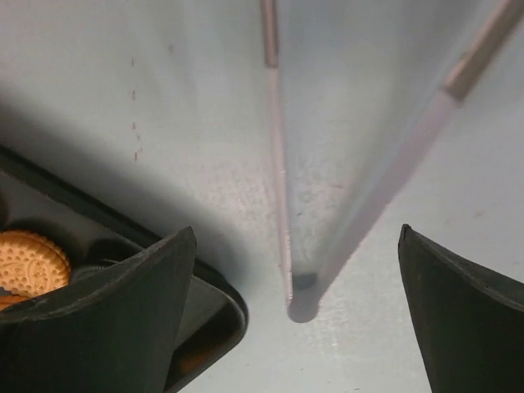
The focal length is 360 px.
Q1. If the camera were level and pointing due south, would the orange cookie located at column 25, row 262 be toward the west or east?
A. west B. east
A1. B.

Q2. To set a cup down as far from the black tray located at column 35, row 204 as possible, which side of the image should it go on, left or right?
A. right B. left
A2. A.

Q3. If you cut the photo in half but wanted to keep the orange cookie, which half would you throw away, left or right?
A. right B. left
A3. A.

